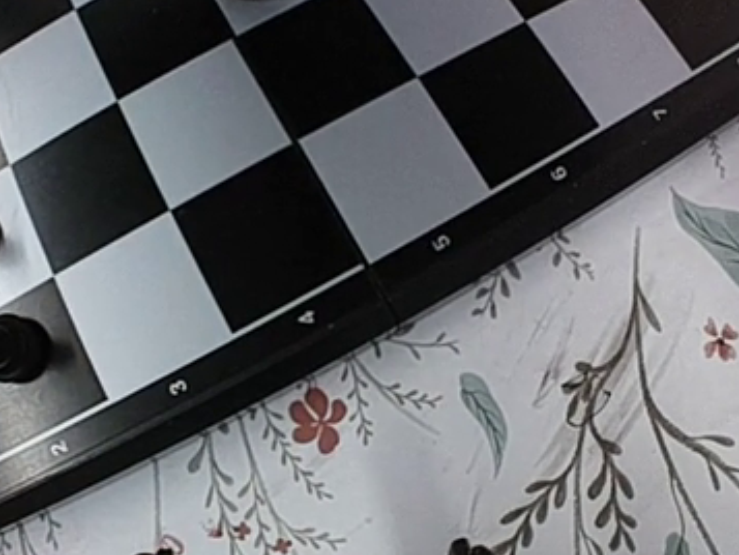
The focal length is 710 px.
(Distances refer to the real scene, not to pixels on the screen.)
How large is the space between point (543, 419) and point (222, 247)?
84 millimetres

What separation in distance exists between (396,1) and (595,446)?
0.384 ft

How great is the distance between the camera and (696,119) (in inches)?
6.21

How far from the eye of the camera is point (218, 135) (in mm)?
156

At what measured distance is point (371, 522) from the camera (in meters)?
0.158

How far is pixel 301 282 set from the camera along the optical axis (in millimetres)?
151

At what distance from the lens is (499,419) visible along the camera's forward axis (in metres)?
0.162

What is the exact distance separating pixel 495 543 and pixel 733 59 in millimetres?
133

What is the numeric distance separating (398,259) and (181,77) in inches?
2.65

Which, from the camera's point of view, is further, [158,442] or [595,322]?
[595,322]

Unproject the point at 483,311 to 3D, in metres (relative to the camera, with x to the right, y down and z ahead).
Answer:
(0.027, 0.008, 0.166)

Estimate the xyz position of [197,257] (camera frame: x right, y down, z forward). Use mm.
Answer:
(-38, -4, 152)

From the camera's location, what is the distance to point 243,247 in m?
0.152

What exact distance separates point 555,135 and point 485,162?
0.018 m

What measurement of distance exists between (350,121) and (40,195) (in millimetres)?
76

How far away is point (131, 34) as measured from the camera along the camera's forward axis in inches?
6.33

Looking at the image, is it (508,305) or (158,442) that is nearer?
(158,442)

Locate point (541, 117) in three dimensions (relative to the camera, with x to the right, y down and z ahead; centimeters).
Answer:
(4.0, -3.6, 15.7)

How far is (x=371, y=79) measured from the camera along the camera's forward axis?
0.159 m

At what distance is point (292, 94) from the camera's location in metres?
0.158
